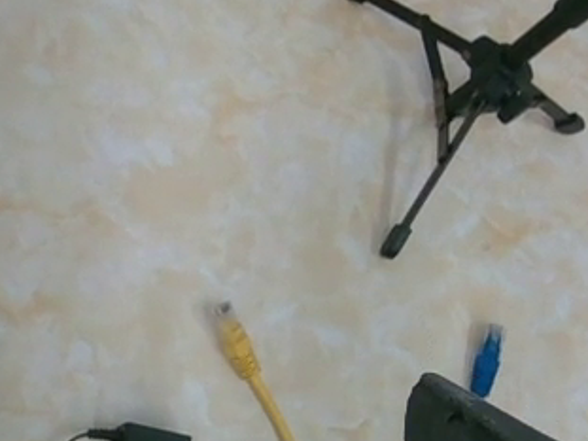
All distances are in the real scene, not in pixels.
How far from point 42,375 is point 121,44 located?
8.08 inches

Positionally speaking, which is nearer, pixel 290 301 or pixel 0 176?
pixel 0 176

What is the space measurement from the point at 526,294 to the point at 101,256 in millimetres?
276

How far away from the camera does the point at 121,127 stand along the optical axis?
18.37 inches

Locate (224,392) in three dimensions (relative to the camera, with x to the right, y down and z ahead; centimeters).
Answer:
(-3.8, 9.3, 43.5)

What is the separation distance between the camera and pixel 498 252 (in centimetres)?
55.0

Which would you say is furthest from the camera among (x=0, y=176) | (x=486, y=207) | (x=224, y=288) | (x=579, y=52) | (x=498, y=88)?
(x=579, y=52)

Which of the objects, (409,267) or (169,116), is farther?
(409,267)

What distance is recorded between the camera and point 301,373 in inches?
18.07

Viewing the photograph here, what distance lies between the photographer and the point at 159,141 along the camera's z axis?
47.4 centimetres

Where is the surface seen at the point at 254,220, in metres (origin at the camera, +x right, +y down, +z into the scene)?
(-0.025, 0.000, 0.482)

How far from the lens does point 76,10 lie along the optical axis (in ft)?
1.58

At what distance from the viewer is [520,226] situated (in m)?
0.57

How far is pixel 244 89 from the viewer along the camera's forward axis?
51.2cm

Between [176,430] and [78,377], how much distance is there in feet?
0.19

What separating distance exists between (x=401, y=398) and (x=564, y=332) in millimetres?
132

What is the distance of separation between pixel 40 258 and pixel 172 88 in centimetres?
13.6

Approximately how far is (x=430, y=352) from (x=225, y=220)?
146mm

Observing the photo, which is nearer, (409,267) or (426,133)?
(409,267)

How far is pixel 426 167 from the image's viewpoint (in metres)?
0.55

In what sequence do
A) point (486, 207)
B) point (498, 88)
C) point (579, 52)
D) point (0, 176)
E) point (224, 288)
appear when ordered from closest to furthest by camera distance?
point (0, 176) → point (224, 288) → point (498, 88) → point (486, 207) → point (579, 52)

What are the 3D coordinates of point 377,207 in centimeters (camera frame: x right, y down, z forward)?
(4.9, -0.7, 52.3)

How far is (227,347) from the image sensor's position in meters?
0.44
